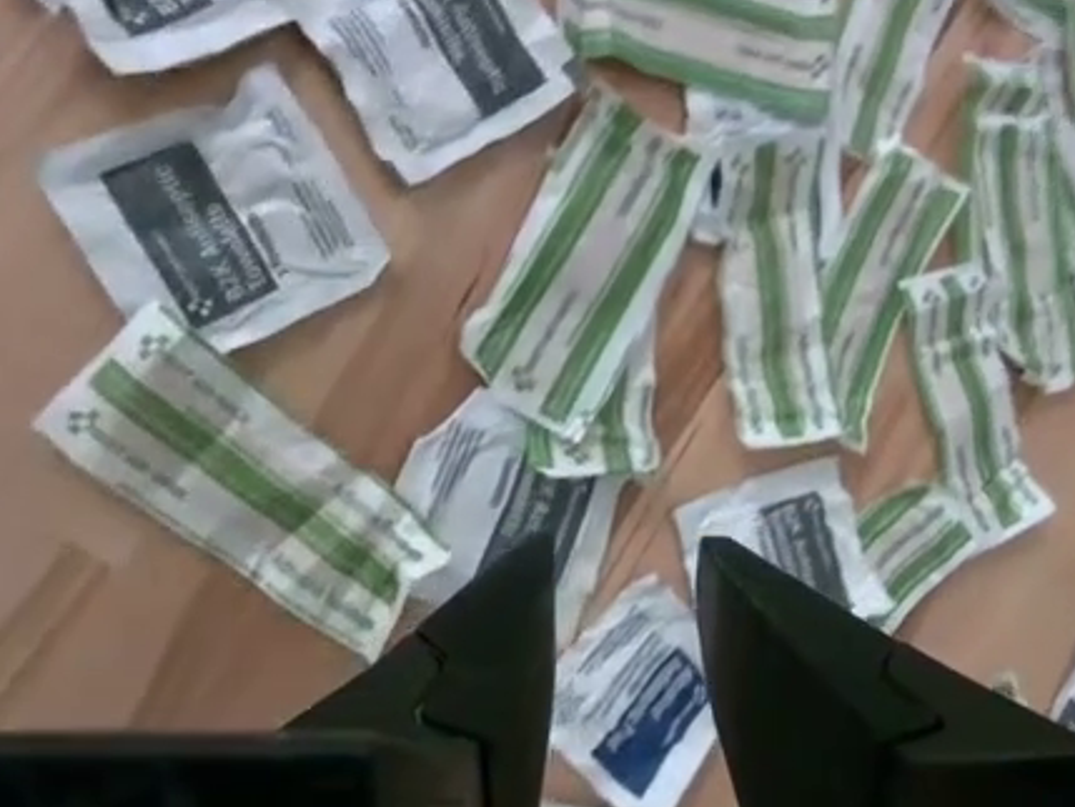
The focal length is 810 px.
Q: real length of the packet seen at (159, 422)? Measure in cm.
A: About 8.2 centimetres
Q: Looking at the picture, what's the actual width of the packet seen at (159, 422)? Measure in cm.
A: About 3.3 centimetres
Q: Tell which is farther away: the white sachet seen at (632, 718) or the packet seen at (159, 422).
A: The white sachet
